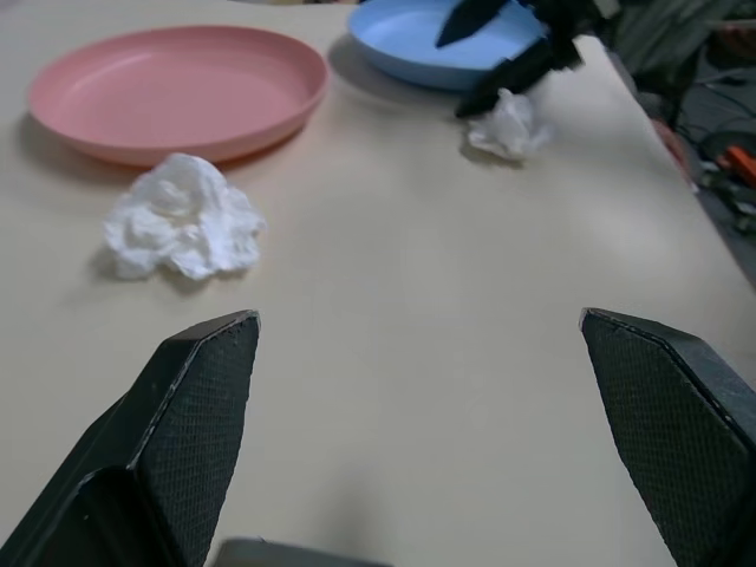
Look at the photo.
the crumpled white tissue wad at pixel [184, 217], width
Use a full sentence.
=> Measured across, the crumpled white tissue wad at pixel [184, 217] comes to 7.1 cm.
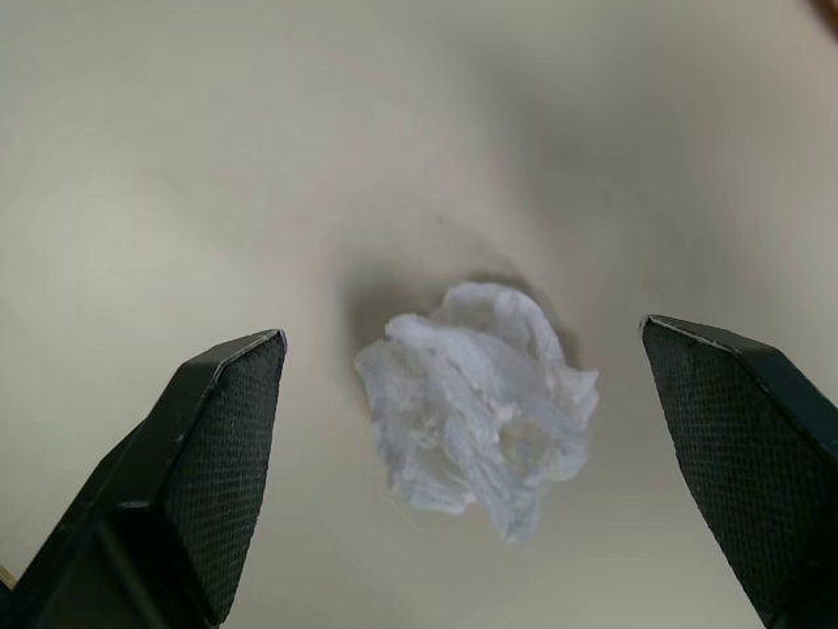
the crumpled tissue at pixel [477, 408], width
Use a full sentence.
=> Measured across, the crumpled tissue at pixel [477, 408] comes to 5.5 cm.
